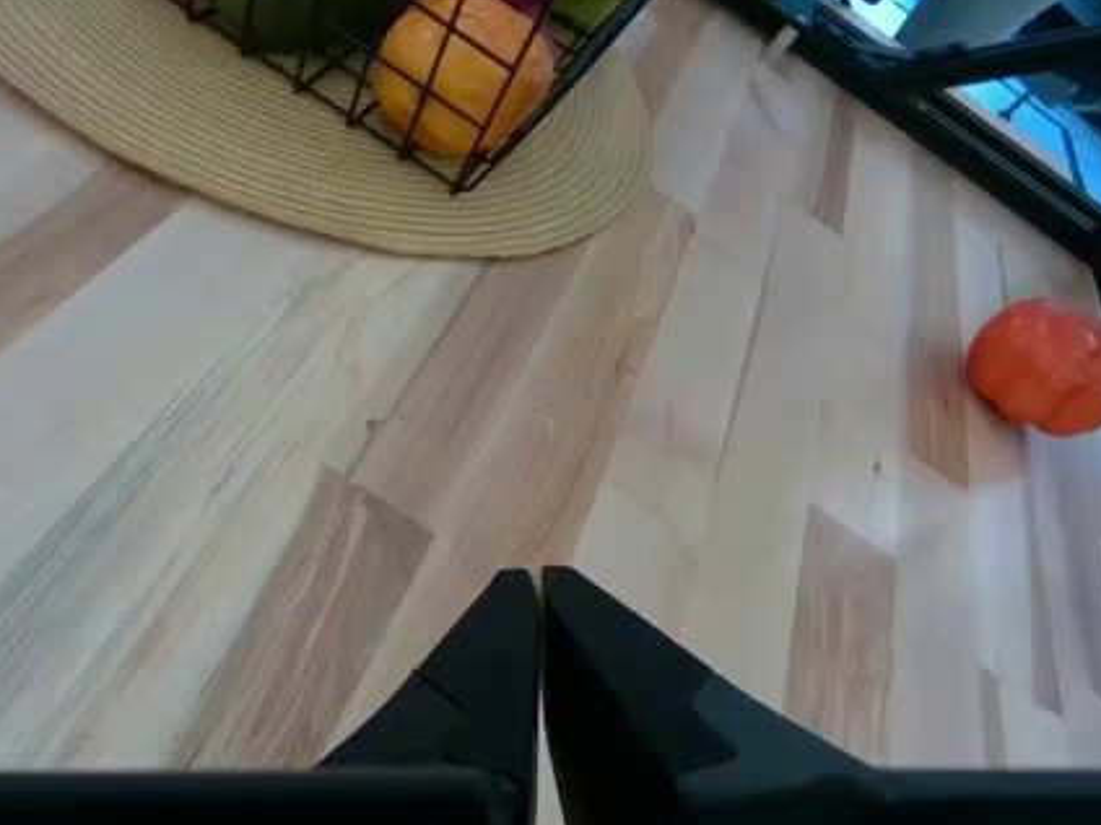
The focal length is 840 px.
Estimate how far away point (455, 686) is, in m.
0.07
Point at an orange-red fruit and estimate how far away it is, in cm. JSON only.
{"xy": [1052, 359], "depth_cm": 42.5}
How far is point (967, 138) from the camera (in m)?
0.63
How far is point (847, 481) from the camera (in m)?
0.37
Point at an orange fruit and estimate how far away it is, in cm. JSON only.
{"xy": [468, 79], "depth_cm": 32.4}
